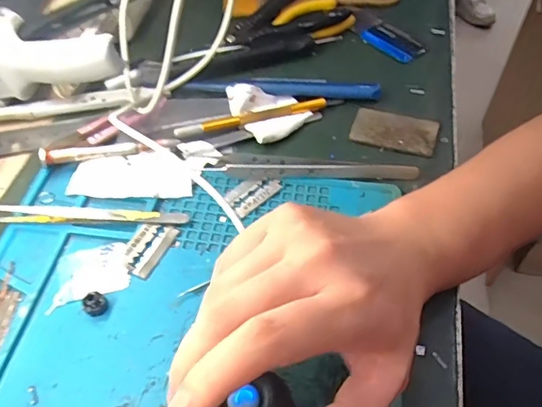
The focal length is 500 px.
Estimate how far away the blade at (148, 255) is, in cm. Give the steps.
Edge pixels: (173, 226), (135, 276)
Actual size ≈ 3.9 cm
Size in the image = sqrt((173 - 135)^2 + (276 - 226)^2) = 63 px
Depth = focal length * actual size / size in the image = 500 * 3.9 / 63 = 31.0 cm
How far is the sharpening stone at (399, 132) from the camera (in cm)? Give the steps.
Edge pixels: (352, 124), (436, 140)
Actual size ≈ 6.3 cm
Size in the image = sqrt((436 - 352)^2 + (140 - 124)^2) = 86 px
Depth = focal length * actual size / size in the image = 500 * 6.3 / 86 = 36.6 cm
